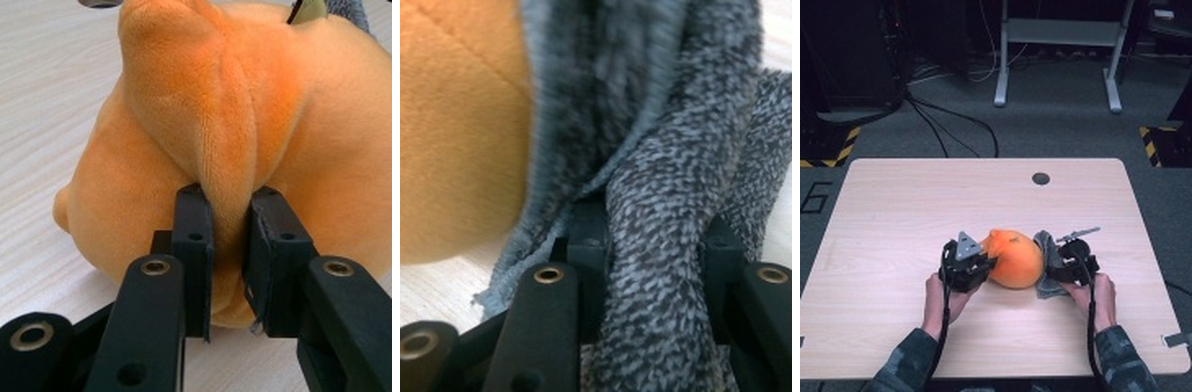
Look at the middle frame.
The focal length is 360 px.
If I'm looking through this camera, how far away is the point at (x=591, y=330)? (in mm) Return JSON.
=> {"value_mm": 73}
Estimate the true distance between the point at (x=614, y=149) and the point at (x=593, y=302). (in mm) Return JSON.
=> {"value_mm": 37}
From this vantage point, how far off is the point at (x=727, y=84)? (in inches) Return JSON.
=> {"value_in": 3.2}
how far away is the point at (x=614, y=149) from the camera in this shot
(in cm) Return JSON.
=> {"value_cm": 8.8}
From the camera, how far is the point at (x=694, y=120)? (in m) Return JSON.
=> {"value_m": 0.081}
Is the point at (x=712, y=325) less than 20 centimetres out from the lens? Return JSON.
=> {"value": true}
